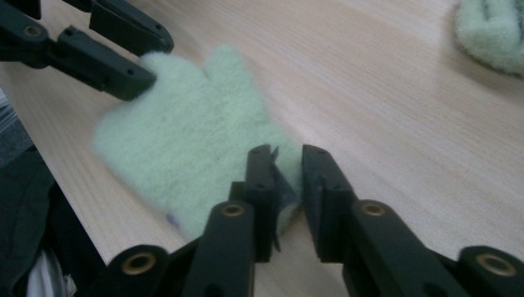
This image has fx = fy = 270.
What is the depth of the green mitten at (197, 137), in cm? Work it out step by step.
Actual size: about 6.3 cm
Edges: (128, 184), (260, 96)
Size in pixels = sqrt((260 - 128)^2 + (184 - 96)^2) = 159 px
Depth = focal length * actual size / size in pixels = 270 * 6.3 / 159 = 10.7 cm
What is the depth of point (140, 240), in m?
0.127
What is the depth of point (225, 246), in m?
0.054
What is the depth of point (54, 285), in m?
0.216
